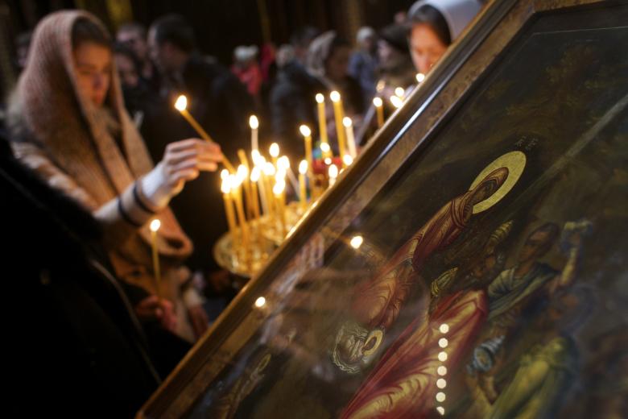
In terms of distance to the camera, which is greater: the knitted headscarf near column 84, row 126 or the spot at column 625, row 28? The knitted headscarf near column 84, row 126 is more distant.
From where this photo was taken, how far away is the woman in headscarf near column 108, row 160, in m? The camera is 1.77 m from the woman in headscarf near column 108, row 160.
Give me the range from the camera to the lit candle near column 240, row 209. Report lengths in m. It's roughly 1.56 m from the lens.
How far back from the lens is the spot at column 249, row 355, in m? About 1.09 m from the camera.
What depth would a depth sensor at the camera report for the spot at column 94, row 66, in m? It's roughly 1.75 m from the lens.
